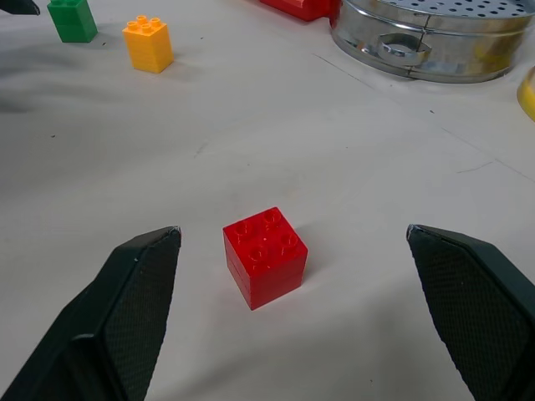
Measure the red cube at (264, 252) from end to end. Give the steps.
Physical size ≈ 4.2 cm
Edges: (247, 217), (285, 293)
Size in pixels = √((285 - 247)² + (293 - 217)²) = 85 px
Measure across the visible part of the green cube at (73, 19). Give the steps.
Physical size ≈ 4.0 cm
Edges: (55, 26), (91, 13)
Size in pixels = √((91 - 55)² + (26 - 13)²) = 38 px
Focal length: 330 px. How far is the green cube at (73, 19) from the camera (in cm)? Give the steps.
Depth = focal length × physical size / size in pixels = 330 × 4.0 / 38 = 34.7 cm
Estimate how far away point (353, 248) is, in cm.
18.5
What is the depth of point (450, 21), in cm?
31.3
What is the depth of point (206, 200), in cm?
21.0
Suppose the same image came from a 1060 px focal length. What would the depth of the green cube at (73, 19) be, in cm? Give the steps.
Depth = focal length × physical size / size in pixels = 1060 × 4.0 / 38 = 111.6 cm
